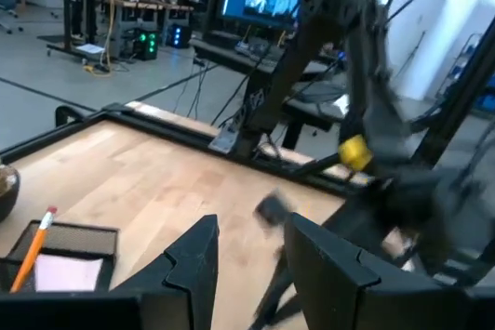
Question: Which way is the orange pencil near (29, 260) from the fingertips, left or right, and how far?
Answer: Left 171 mm.

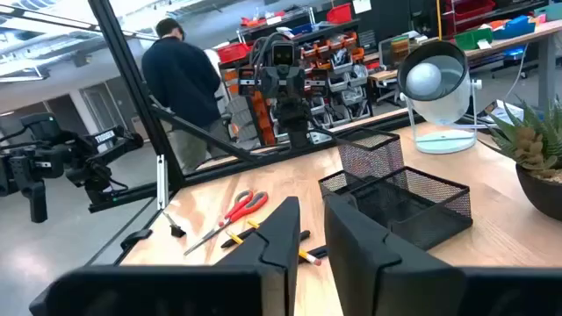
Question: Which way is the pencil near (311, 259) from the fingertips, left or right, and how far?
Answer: Right 24 mm.

